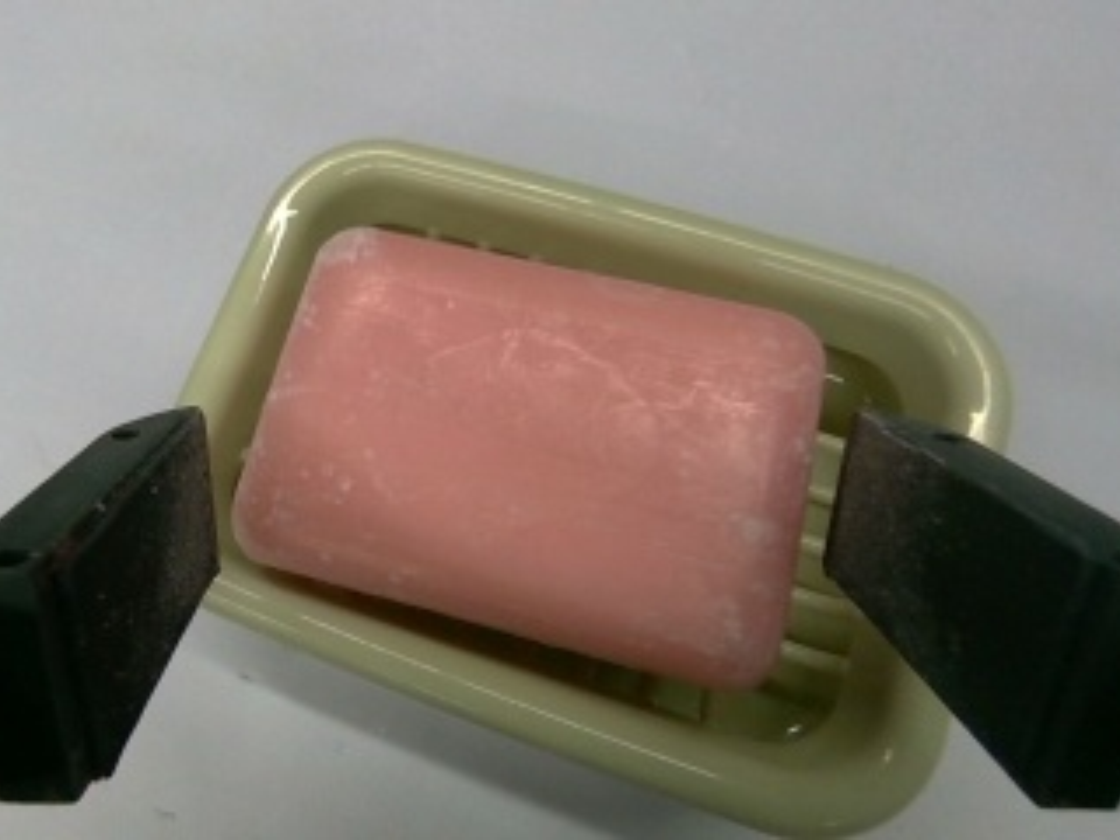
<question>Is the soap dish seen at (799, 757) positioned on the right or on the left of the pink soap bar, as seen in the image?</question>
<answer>Right</answer>
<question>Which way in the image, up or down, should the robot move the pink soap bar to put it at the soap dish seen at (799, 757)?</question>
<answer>Down</answer>
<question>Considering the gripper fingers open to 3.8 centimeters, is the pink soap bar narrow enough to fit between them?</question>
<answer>No</answer>
